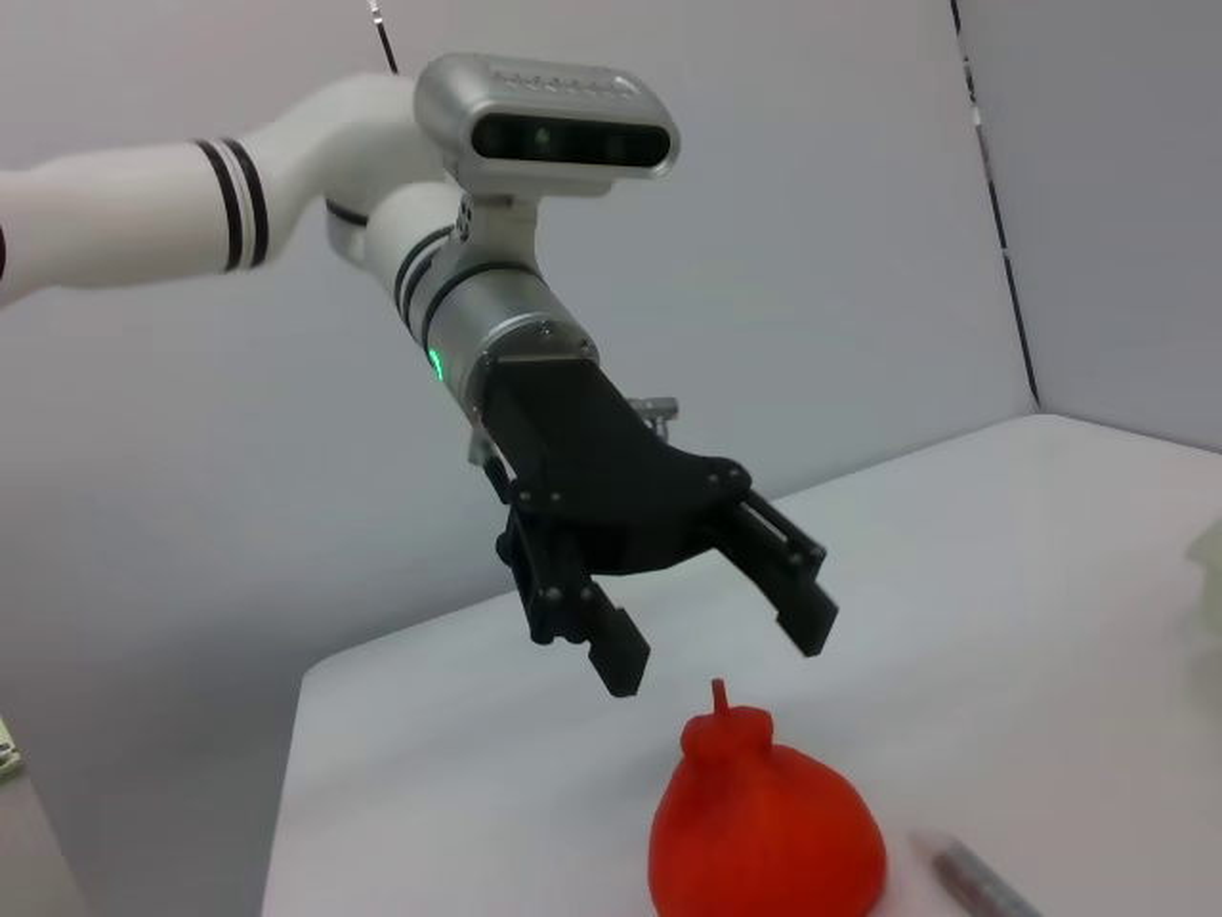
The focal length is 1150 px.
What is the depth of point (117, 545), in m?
0.81
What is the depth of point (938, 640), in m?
0.60
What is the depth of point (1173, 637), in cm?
53.4
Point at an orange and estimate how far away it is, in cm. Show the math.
Pixel: (764, 837)
Edges: (661, 798), (862, 798)
Span in pixels = 862 - 661 = 201 px
Real span ≈ 7.0 cm
Depth = focal length · real span / span in pixels = 1150 · 7.0 / 201 = 40.0 cm
